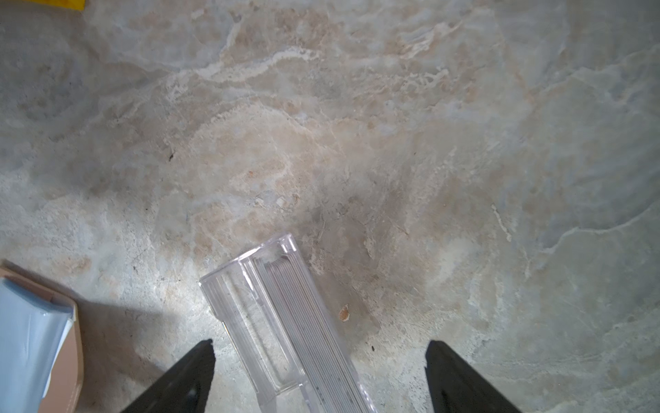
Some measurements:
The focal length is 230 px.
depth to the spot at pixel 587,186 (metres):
0.162
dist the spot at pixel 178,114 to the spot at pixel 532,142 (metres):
0.267
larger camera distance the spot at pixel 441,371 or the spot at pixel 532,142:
spot at pixel 532,142
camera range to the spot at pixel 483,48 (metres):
0.164
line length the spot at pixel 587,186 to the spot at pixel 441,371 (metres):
0.181
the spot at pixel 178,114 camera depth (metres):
0.186
